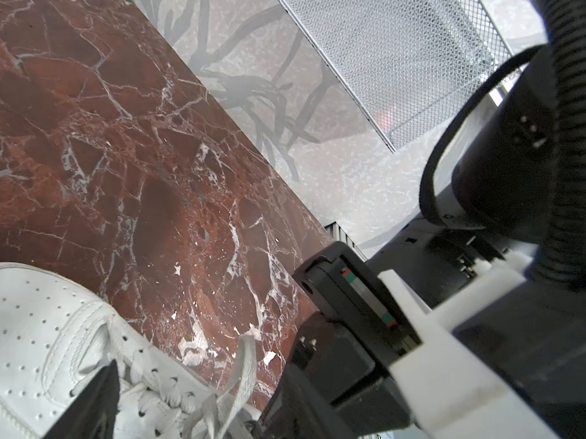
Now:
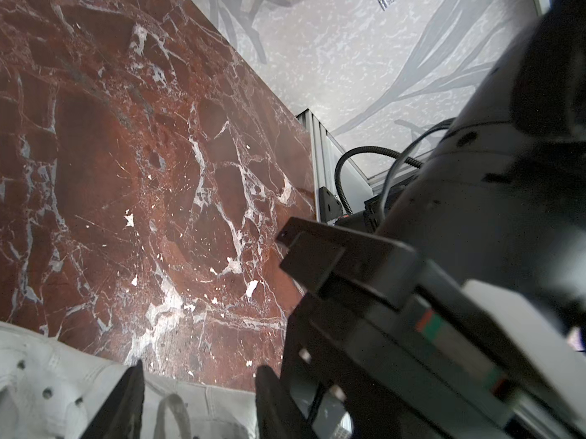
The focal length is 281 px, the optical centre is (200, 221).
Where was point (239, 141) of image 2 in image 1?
[270, 234]
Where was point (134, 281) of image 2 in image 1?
[173, 316]
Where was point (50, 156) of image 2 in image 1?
[134, 214]
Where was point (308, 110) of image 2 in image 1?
[335, 223]
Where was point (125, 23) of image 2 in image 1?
[195, 141]
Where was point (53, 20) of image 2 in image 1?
[151, 135]
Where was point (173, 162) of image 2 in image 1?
[214, 237]
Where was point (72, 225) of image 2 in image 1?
[139, 262]
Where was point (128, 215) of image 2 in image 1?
[177, 266]
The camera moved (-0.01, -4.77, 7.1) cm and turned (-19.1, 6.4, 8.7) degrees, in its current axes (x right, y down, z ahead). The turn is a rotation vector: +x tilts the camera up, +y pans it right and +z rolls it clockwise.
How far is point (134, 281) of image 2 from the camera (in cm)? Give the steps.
In image 1: (173, 316)
Lens distortion: small, but non-square pixels can throw off triangulation
Depth by eye ~ 22.9 cm
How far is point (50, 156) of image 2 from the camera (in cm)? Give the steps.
In image 1: (134, 214)
Lens distortion: small
Corrected for the turn = (134, 214) rotated by (19.1, -6.4, -8.7) degrees = (86, 128)
Disparity in x = 86 - 50 = 36 px
Pixels from centre = 86 - 200 = -114 px
Depth = (focal length * move right - pixels from centre * move ahead) / disparity = (281 * (-0.01) - (-114) * 7.1) / 36 = (-2.81 - (-809.4)) / 36 = 806.59 / 36 = 22.4 cm
